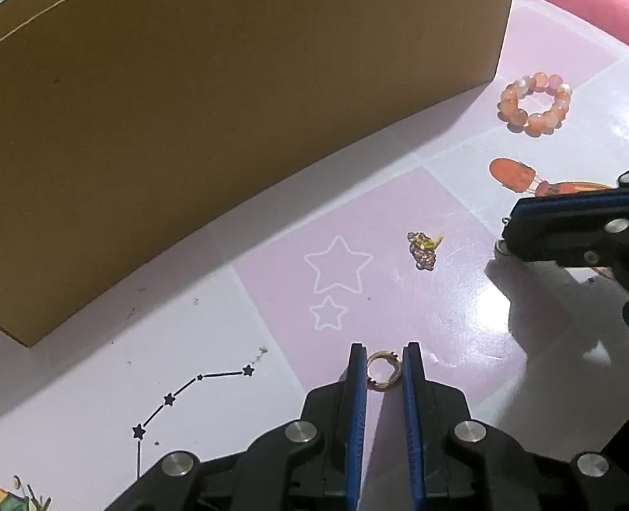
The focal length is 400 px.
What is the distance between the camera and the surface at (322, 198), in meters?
0.170 m.
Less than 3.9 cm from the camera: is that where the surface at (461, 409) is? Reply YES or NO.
NO.
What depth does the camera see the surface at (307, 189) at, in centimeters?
17.4 cm.
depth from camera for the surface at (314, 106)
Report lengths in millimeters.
155 mm.
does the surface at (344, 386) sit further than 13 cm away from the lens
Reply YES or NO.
NO.
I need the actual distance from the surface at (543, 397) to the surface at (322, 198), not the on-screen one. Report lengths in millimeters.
118 mm.
